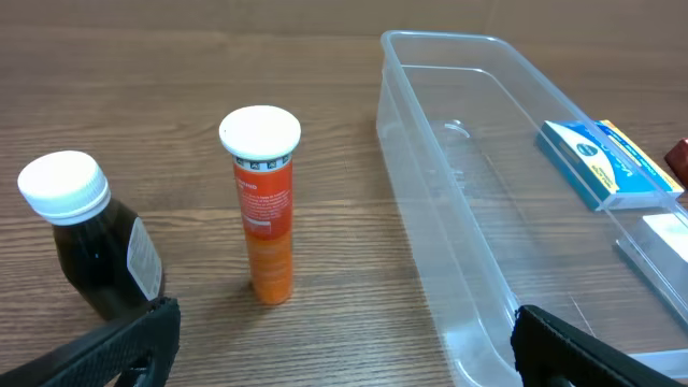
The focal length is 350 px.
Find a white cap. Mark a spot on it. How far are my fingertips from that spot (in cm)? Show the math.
Where the fingertips would meet: at (341, 318), depth ≈ 9.5 cm
White cap: at (60, 182), depth ≈ 14.9 cm
Forward = object depth - fingertip depth = 14.9 - 9.5 = 5.4 cm
Right of the fingertips ≈ -12.1 cm
Down from the fingertips ≈ -3.9 cm
Distance = √(forward² + right² + down²) = √(5.4² + (-12.1)² + (-3.9)²) = 13.8 cm
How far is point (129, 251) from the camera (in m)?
0.18
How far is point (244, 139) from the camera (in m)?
0.14
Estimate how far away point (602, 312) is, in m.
0.26
